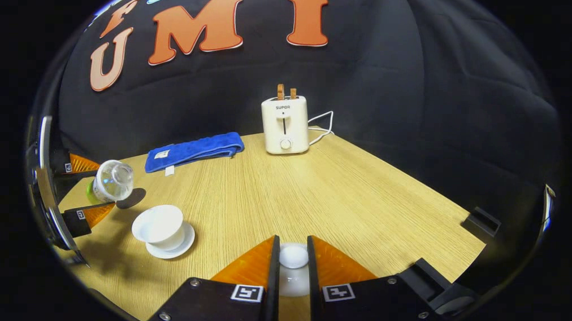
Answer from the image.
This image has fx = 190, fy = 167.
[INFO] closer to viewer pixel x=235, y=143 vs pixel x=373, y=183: pixel x=373, y=183
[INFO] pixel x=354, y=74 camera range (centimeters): 67
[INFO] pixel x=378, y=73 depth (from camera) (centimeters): 62
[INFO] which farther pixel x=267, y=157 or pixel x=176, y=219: pixel x=267, y=157
